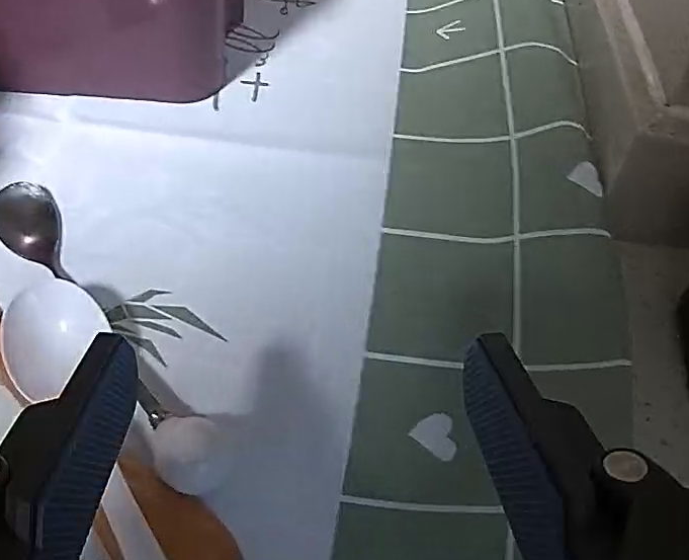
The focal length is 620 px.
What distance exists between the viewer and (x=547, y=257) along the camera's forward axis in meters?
0.21

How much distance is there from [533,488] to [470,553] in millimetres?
89

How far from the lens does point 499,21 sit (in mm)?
268

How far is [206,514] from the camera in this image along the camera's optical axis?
6.28 inches

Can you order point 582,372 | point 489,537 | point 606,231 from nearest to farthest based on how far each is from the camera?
point 489,537 → point 582,372 → point 606,231

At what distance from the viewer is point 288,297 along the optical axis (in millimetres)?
205

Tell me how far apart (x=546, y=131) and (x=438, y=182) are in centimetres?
4.9

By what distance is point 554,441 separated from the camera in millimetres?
87

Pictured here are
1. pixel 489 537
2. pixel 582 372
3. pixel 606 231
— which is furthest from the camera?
pixel 606 231

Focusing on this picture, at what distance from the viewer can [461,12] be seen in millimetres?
284

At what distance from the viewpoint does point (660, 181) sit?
205 mm

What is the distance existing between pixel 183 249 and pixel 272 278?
33mm

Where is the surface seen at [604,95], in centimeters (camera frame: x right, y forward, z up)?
(10.4, 22.4, 6.9)

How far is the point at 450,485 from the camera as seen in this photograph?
0.563ft

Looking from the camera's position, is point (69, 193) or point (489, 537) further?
point (69, 193)

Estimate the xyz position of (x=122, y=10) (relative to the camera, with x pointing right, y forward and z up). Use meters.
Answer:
(-0.085, 0.212, 0.102)

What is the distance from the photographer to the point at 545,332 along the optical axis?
0.641 feet

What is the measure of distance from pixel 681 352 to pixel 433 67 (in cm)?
16.3

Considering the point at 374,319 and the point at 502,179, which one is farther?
the point at 502,179

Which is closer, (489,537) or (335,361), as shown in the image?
(489,537)

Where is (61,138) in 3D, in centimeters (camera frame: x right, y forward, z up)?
(-11.7, 23.4, 5.6)

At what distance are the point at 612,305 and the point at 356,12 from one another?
0.20 meters
